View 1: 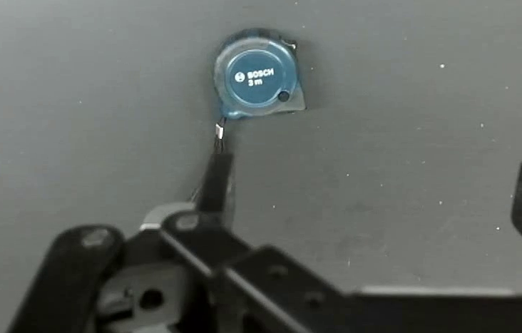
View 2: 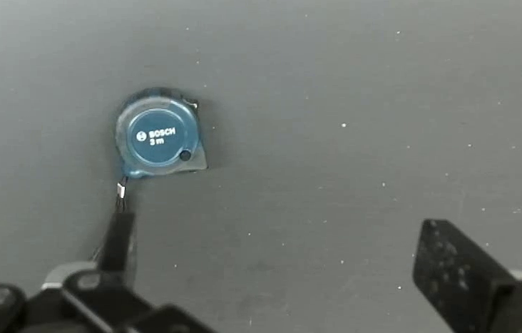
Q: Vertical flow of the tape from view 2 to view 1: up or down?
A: Up
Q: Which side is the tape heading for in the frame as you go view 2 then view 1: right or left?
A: Right
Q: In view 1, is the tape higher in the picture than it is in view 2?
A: Yes
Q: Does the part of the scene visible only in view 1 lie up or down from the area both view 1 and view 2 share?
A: Down
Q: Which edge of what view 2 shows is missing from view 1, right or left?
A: Right
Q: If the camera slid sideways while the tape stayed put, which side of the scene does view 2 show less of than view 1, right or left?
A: Left
